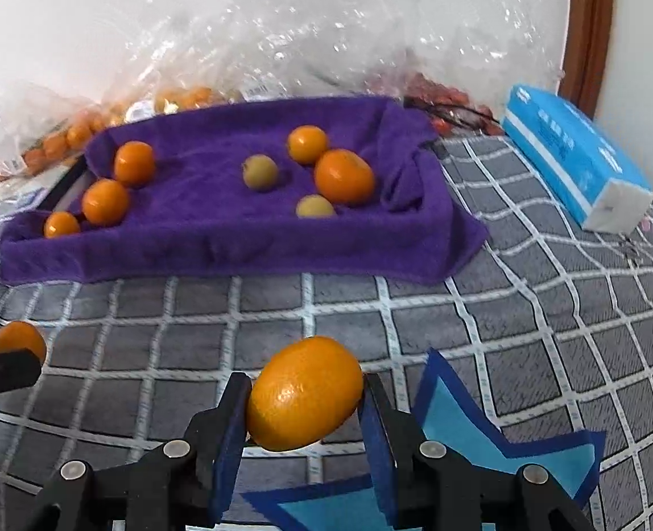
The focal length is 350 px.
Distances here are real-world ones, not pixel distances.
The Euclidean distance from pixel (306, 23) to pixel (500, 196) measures twenty-five centimetres.
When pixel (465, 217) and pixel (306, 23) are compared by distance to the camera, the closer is pixel (465, 217).
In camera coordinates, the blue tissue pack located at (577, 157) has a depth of twenty-two centimetres.
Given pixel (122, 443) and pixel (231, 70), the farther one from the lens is pixel (231, 70).
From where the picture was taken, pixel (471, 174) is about twenty-eight centimetres away.
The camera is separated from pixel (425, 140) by twenty-six centimetres.
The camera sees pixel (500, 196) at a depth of twenty-six centimetres.
